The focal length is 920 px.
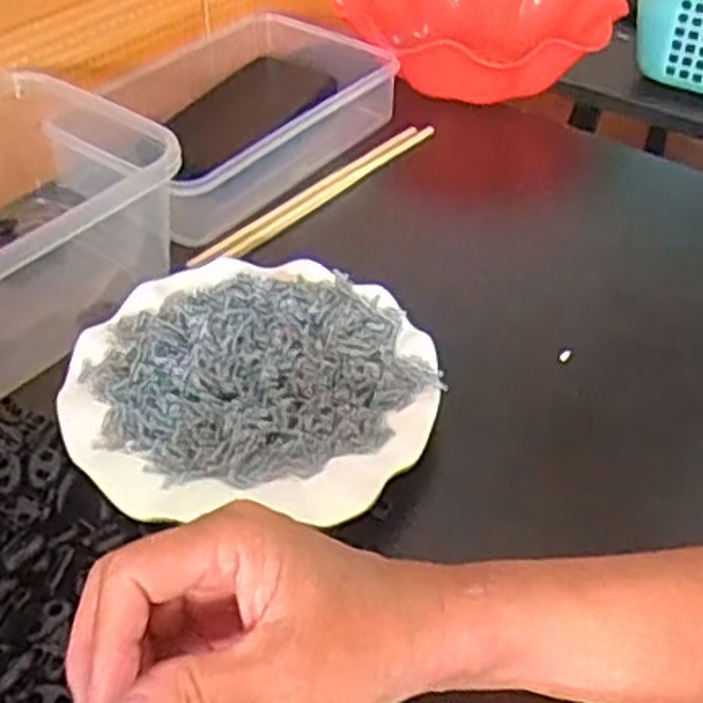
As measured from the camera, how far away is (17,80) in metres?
0.56

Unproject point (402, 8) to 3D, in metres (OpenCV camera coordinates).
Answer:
(0.046, -0.305, 0.803)

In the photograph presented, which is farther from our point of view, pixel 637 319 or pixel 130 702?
pixel 637 319

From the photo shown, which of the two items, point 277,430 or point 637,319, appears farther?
point 637,319

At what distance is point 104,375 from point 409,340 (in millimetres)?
158

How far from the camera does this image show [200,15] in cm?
70.0

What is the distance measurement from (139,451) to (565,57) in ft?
1.41

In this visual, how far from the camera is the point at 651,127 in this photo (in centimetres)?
74.4

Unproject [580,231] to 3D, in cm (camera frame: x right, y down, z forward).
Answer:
(17.4, -9.1, 69.1)

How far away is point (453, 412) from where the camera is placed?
48.6 centimetres

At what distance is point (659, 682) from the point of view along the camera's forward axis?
32.7 centimetres

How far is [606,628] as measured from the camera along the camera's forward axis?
0.32 m

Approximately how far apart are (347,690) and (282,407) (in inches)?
7.41

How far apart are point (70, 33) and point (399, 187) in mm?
273

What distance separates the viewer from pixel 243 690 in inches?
11.37

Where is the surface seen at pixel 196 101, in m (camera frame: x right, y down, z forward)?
(-0.124, -0.199, 0.724)

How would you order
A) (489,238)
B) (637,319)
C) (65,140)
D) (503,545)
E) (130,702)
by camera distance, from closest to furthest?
(130,702) < (503,545) < (637,319) < (65,140) < (489,238)

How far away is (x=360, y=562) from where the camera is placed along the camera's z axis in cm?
31.5

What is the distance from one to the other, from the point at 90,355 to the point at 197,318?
0.06 meters

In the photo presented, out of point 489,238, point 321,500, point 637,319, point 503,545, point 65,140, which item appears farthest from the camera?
point 489,238

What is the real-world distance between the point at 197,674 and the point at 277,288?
0.831ft

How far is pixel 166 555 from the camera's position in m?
0.29

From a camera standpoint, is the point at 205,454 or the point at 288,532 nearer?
the point at 288,532
